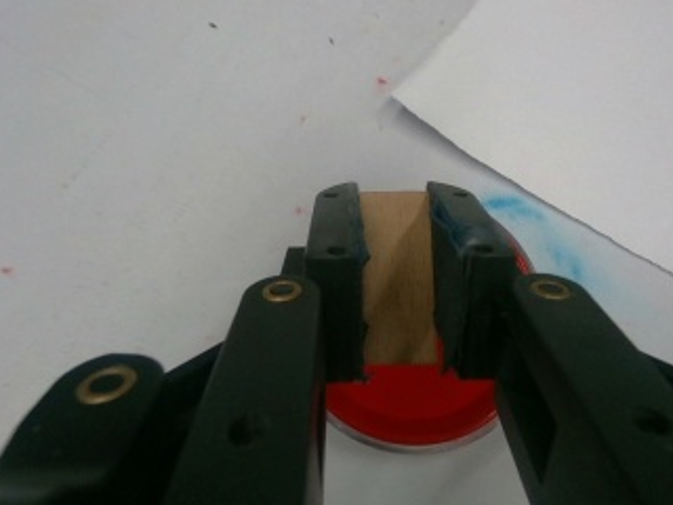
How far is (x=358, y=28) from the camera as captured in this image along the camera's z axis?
0.181 metres

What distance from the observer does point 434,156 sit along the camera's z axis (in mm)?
162

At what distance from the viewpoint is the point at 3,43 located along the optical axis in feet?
0.660

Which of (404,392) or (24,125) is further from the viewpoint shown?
(24,125)

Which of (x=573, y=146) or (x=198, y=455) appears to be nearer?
(x=198, y=455)

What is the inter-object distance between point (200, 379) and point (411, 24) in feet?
0.530

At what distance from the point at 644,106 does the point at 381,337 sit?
13.8 centimetres

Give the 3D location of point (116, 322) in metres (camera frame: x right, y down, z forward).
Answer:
(-0.075, 0.024, 0.161)

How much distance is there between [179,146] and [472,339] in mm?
138

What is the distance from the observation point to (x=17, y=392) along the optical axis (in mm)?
159

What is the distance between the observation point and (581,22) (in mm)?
169

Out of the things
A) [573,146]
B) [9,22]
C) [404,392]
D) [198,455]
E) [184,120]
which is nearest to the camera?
[198,455]

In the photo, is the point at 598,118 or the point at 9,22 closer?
the point at 598,118

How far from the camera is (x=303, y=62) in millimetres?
180

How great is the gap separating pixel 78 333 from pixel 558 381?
0.514ft

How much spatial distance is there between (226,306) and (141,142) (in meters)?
0.074

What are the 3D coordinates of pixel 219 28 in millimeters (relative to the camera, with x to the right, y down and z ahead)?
(-48, -92, 190)

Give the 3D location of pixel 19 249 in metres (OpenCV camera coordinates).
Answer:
(-0.115, -0.001, 0.173)

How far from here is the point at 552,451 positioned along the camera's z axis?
0.202 ft

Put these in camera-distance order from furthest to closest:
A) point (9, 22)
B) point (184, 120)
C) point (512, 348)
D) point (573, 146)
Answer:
1. point (9, 22)
2. point (184, 120)
3. point (573, 146)
4. point (512, 348)

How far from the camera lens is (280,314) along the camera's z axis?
0.235 feet

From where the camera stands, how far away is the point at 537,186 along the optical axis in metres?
0.154

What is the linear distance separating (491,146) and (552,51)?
48 mm
